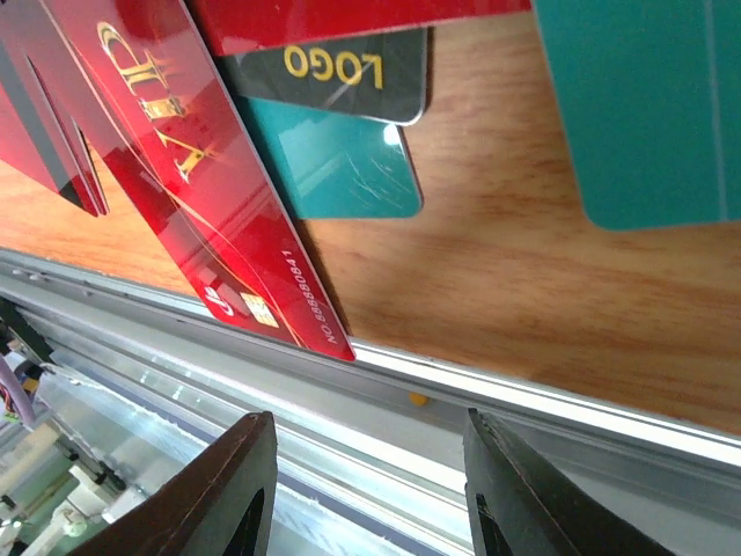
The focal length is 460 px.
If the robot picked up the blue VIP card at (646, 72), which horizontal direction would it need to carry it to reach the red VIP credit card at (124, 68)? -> left
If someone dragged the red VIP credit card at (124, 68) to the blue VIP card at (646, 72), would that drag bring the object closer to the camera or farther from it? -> closer
